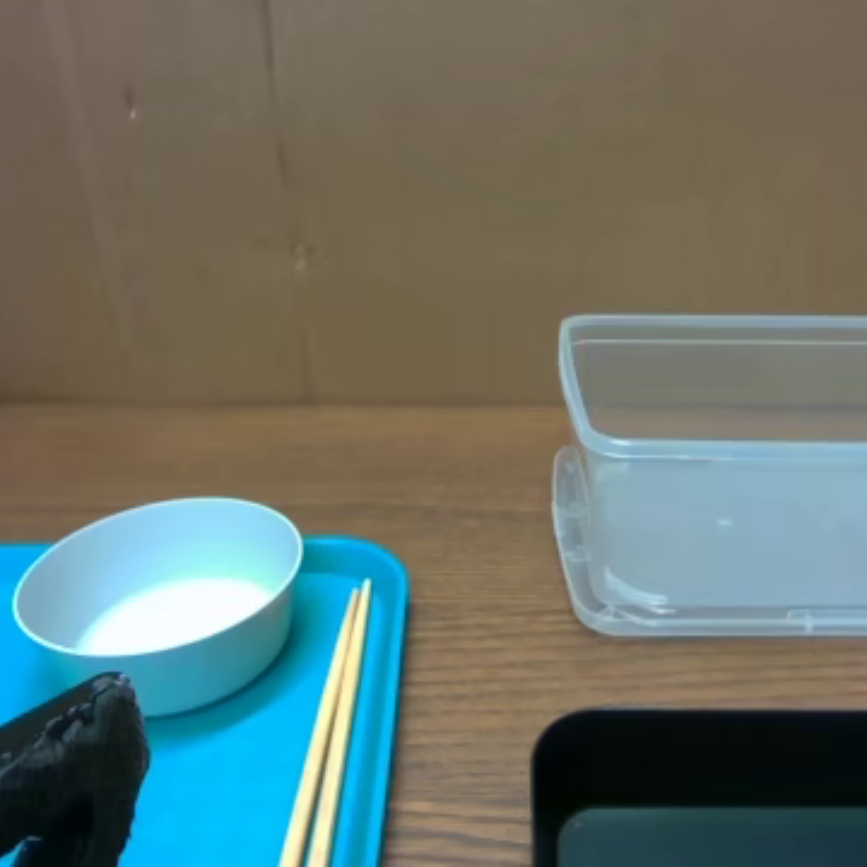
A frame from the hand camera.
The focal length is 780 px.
Q1. For the white bowl at column 152, row 598, what's the left/right correction for the gripper? Use millimeters. Leave out the unit. Use signs: + is right.
A1. -184

Q2. Along the gripper's forward direction, how far do the fingertips have left to the black tray at column 668, row 786? Use millimeters. Leave out the unit.
A2. 136

Q3. Vertical offset of the black tray at column 668, row 786 w.r.t. gripper axis, tool frame. Use millimeters. Leave out the unit. Use signs: + is down.
A3. 168

Q4. What lateral correction lines the TCP up with the black tray at column 668, row 786? Use millimeters. Leave out the unit. Count right as positive.
A4. 56

Q5. Depth to the white bowl at column 152, row 598, please. Use millimeters. Leave out the unit.
A5. 395

